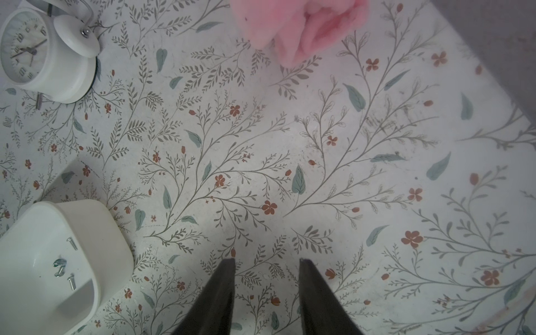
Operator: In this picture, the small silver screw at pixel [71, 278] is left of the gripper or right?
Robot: left
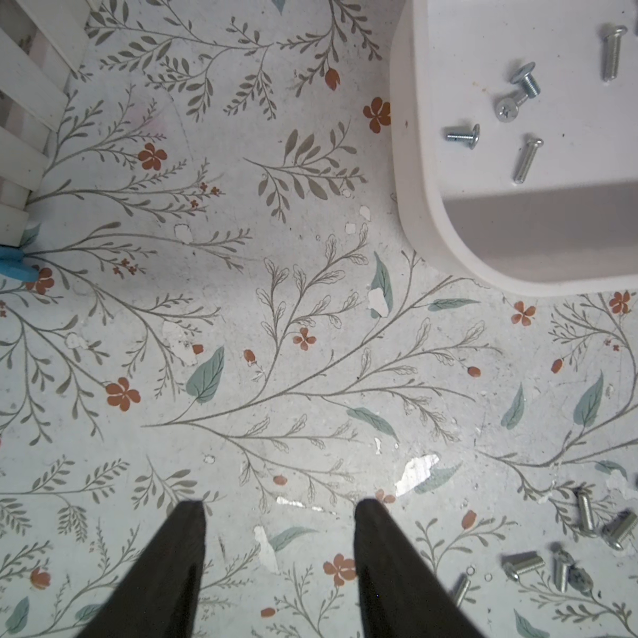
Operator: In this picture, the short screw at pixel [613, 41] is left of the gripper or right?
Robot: right
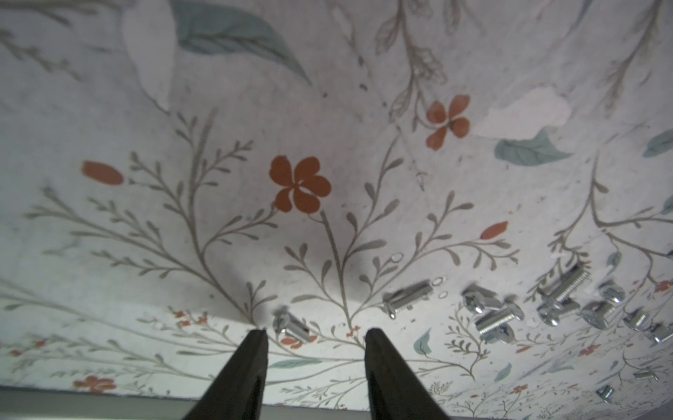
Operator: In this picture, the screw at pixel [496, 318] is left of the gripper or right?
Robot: right
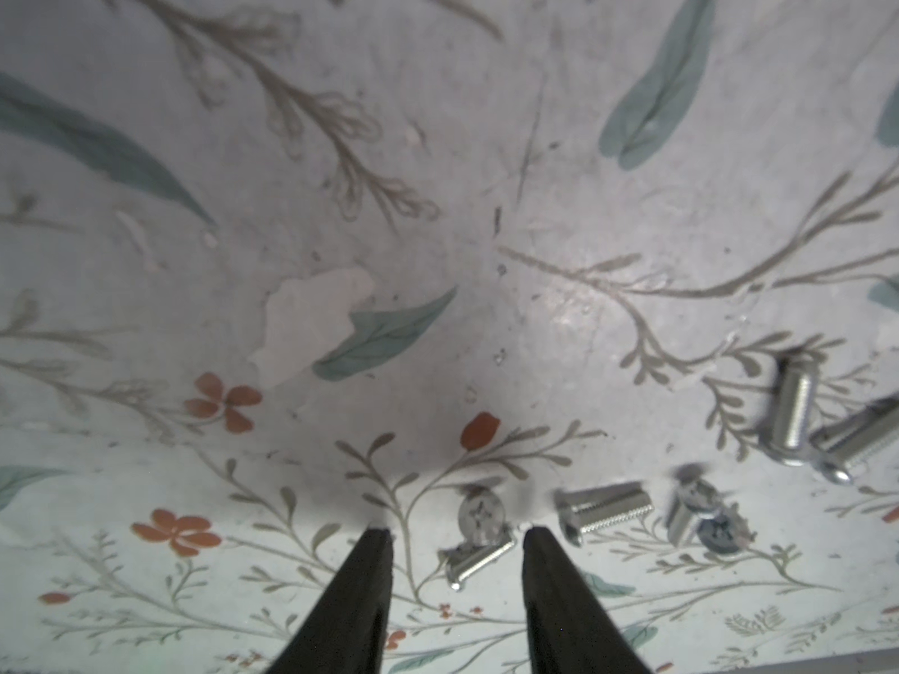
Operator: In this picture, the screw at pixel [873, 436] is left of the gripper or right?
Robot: right
